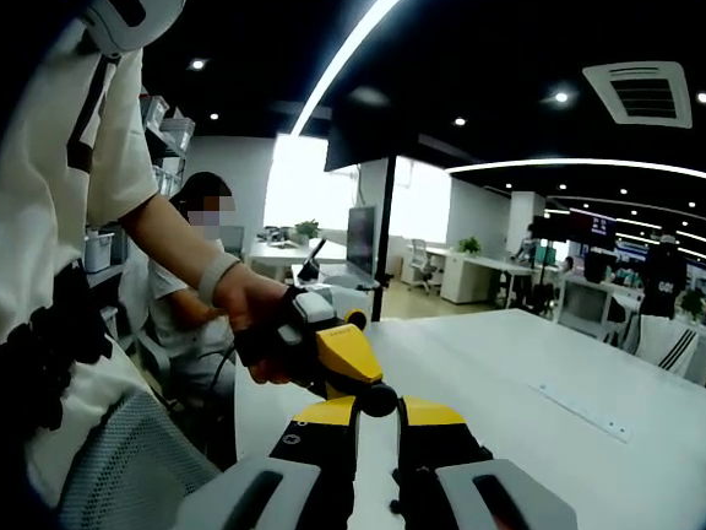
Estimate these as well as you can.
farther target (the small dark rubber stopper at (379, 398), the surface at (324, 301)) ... the surface at (324, 301)
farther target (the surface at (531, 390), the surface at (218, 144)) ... the surface at (218, 144)
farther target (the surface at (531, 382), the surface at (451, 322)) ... the surface at (451, 322)
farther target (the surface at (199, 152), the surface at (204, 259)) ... the surface at (199, 152)
